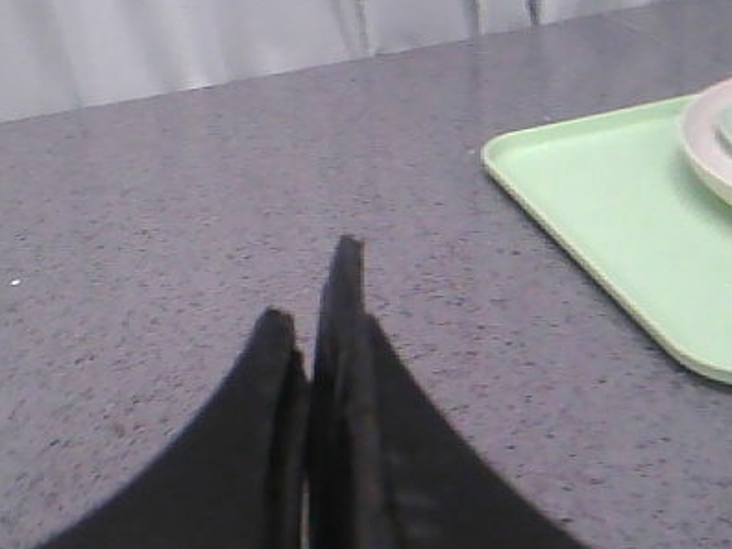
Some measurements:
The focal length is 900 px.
The camera sees the spot at pixel column 202, row 233 at a depth of 55.2 centimetres.
The segment joining the spot at pixel column 424, row 115 and the spot at pixel column 555, row 185 has a length of 15.0 centimetres.
Of the spot at pixel column 104, row 89 and the spot at pixel column 572, row 307, the shallower in depth is the spot at pixel column 572, row 307.
The distance from the camera to the spot at pixel column 579, row 176 comes out to 56.8 centimetres.
The estimated depth of the spot at pixel column 579, row 235 from the camera is 51.0 centimetres.
